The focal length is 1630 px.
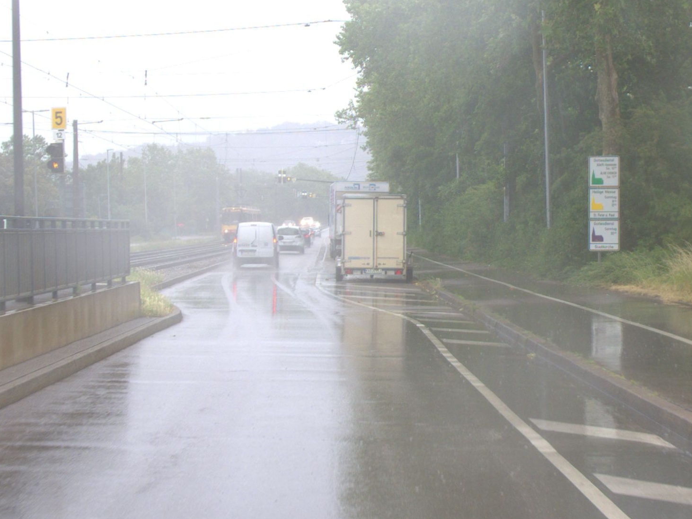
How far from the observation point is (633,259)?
3893 cm

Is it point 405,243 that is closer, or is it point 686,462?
point 686,462

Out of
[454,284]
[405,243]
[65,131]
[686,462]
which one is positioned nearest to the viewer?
[65,131]

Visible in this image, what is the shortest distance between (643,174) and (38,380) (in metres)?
26.5

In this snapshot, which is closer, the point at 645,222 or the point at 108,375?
the point at 108,375

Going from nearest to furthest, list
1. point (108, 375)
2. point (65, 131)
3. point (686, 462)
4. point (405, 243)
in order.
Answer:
point (108, 375)
point (65, 131)
point (686, 462)
point (405, 243)

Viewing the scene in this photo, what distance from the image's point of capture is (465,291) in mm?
37449

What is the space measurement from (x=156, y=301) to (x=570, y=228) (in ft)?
68.6

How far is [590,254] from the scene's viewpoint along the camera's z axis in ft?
131

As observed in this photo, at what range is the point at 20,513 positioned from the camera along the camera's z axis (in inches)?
336

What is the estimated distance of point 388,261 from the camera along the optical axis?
1893 inches

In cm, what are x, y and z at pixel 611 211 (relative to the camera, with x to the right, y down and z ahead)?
(638, -114, 3912)

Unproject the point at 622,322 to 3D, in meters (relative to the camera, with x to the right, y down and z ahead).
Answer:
(6.65, 1.51, 39.18)

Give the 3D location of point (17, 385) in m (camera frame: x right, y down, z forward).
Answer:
(-2.89, 1.10, 14.31)

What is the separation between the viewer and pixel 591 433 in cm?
3904

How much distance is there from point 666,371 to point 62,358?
24.4 m

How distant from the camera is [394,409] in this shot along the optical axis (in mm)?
47869

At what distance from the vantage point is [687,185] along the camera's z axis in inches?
1553

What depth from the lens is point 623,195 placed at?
1536 inches

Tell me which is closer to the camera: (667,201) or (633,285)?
(633,285)

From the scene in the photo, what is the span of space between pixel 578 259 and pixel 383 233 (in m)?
8.67

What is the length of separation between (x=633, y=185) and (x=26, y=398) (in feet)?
88.3

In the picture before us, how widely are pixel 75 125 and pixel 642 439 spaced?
16.7 meters
